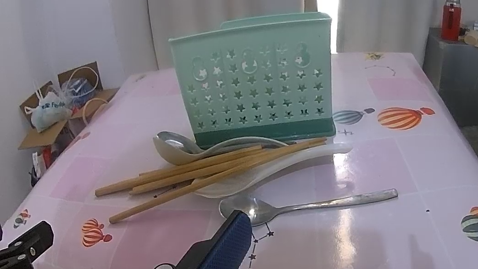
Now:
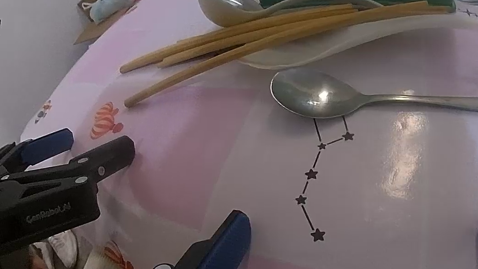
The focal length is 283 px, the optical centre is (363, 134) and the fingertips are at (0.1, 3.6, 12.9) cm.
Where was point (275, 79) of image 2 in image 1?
[221, 204]
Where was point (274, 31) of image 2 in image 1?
[214, 170]
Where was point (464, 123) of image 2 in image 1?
[342, 213]
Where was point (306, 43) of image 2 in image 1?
[237, 177]
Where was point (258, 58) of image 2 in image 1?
[207, 190]
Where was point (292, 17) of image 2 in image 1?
[224, 158]
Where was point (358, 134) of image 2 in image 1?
[276, 231]
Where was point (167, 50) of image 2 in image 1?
[134, 181]
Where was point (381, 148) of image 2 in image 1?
[291, 236]
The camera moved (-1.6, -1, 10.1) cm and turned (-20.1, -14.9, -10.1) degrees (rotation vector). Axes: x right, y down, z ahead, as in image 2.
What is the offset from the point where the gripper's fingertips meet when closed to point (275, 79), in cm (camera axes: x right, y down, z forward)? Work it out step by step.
Same point in image 1: (221, 204)
Lens distortion: too large to triangulate
Depth ≈ 14.8 cm
Right of the camera ≈ -4.8 cm
Down from the camera ≈ -3.0 cm
From the fingertips = (right, down, depth) − fingertips = (-4.8, -3.0, 14.8) − (0.1, 3.6, 12.9) = (-4.9, -6.6, 1.9) cm
Between the fingers? no
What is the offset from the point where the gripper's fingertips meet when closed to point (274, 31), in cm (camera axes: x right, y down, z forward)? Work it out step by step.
Same point in image 1: (214, 170)
Lens distortion: too large to triangulate
Depth ≈ 18.7 cm
Right of the camera ≈ -6.4 cm
Down from the camera ≈ -7.4 cm
From the fingertips = (right, down, depth) − fingertips = (-6.4, -7.4, 18.7) − (0.1, 3.6, 12.9) = (-6.5, -11.0, 5.8) cm
Between the fingers? no
